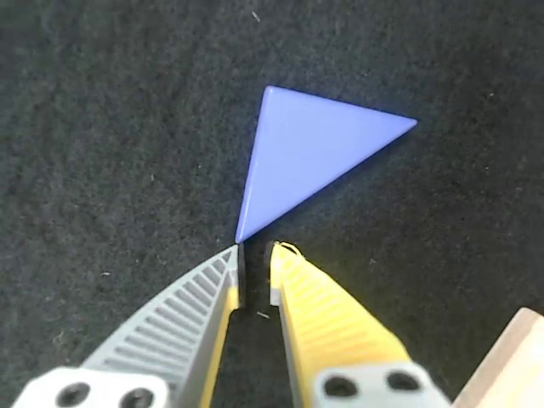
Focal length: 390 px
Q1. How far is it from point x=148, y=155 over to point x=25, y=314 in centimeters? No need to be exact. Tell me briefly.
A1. approx 6 centimeters

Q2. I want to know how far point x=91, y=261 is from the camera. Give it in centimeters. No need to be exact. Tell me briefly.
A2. 12 centimeters from the camera.

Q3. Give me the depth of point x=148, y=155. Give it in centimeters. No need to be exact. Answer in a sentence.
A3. Point x=148, y=155 sits about 12 centimeters away.

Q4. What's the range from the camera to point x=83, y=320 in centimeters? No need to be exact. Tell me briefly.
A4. 13 centimeters from the camera.

